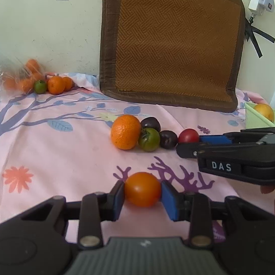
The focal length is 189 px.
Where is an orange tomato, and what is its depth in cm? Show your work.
Pixel: (142, 189)
Opposite edges: (142, 171), (142, 207)
Apparent size = 207 - 171 = 36 px
True size ≈ 2.9 cm
Distance = focal length × true size / apparent size = 189 × 2.9 / 36 = 15.2 cm
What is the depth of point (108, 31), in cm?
36.7
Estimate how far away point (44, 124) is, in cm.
23.5
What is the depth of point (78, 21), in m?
0.344
